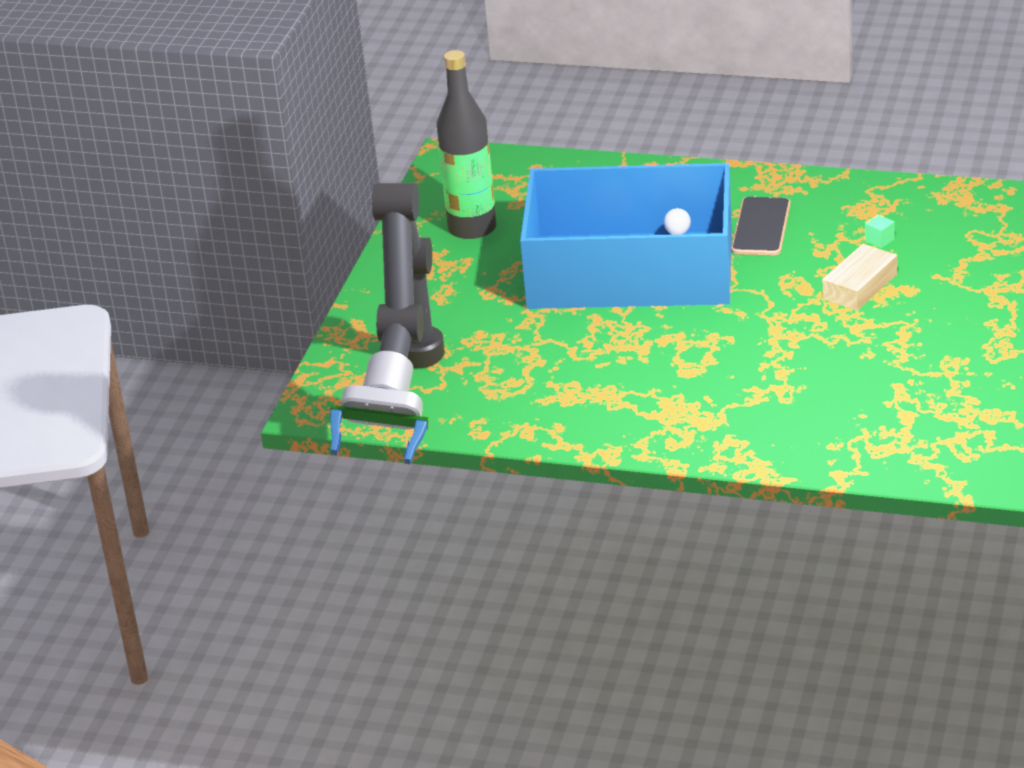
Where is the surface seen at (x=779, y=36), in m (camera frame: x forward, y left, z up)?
(5.737, -0.559, 0.726)

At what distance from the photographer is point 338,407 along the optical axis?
3669mm

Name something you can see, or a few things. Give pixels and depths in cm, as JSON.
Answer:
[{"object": "ball", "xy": [677, 221], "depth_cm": 410.6}, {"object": "block", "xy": [859, 277], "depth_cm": 399.8}]

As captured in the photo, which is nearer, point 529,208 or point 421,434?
point 421,434

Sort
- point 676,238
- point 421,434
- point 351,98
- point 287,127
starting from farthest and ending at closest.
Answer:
point 351,98, point 287,127, point 676,238, point 421,434

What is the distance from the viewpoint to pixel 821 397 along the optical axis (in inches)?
150.64

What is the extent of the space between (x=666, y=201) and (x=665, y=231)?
2.13 inches

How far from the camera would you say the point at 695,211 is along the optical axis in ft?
13.676

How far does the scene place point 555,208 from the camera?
418.5 cm

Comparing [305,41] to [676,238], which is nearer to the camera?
[676,238]

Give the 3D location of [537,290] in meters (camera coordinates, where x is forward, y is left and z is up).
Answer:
(4.042, -0.038, 0.138)

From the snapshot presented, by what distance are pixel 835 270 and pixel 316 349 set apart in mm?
768

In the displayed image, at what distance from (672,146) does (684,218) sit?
1.524 meters

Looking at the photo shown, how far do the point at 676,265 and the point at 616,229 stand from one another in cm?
22.6

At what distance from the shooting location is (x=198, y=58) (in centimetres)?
470.1

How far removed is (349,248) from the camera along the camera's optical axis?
5.133 m

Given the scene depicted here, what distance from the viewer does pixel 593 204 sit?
417.5 cm

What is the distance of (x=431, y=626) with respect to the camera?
4.454 m
